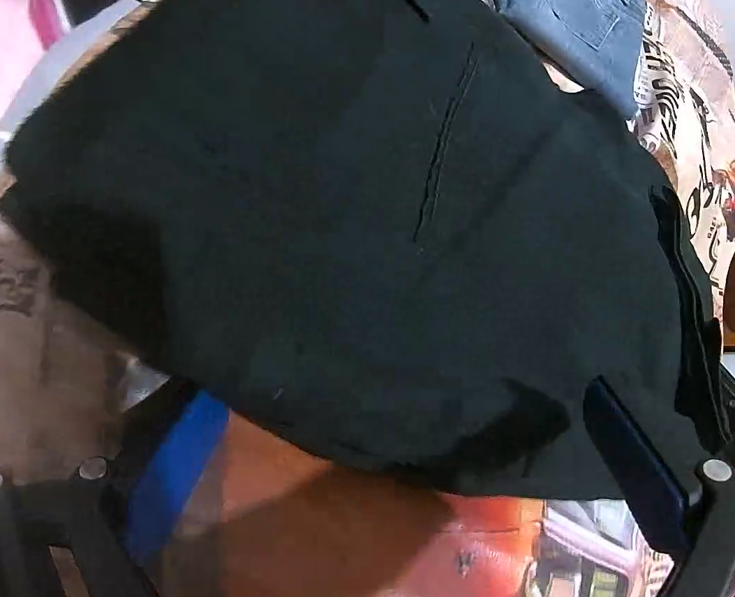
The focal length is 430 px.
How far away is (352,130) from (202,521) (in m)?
0.11

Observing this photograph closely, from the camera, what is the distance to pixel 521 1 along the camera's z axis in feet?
0.85

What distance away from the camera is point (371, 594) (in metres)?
0.09

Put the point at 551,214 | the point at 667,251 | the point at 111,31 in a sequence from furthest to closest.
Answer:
1. the point at 667,251
2. the point at 551,214
3. the point at 111,31

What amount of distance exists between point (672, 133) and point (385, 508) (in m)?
0.43

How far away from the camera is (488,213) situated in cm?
14.9

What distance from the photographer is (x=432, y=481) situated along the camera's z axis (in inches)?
4.59

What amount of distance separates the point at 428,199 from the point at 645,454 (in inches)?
3.93

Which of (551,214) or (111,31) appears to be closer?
(111,31)

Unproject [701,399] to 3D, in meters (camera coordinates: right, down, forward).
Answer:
(0.184, 0.063, 0.183)

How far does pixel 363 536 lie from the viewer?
10.3 centimetres

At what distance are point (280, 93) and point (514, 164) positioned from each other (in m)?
0.10

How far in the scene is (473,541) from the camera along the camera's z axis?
11.4 centimetres

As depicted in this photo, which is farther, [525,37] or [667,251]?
[525,37]

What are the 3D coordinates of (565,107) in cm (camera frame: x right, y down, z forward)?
(10.5, -10.2, 19.7)

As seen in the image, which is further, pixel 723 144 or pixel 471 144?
pixel 723 144

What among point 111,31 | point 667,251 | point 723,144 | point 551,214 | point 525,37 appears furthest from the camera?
point 723,144

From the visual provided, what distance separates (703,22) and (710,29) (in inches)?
1.03

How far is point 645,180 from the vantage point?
222 mm

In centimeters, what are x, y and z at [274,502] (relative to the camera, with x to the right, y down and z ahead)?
(-2.4, 5.1, 9.7)

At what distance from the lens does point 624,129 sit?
8.98 inches

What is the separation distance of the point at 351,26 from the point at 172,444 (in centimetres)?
12.6

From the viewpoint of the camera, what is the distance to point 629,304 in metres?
0.18
